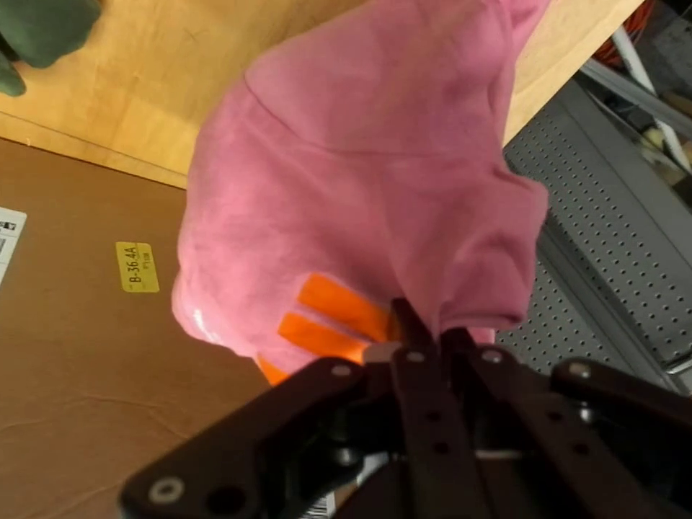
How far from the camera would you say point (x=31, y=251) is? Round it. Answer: About 0.35 m
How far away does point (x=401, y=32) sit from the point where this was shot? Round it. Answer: About 0.17 m
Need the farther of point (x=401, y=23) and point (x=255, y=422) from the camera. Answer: Point (x=401, y=23)
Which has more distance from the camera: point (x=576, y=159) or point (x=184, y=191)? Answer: Point (x=576, y=159)
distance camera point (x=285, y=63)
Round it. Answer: About 0.17 m
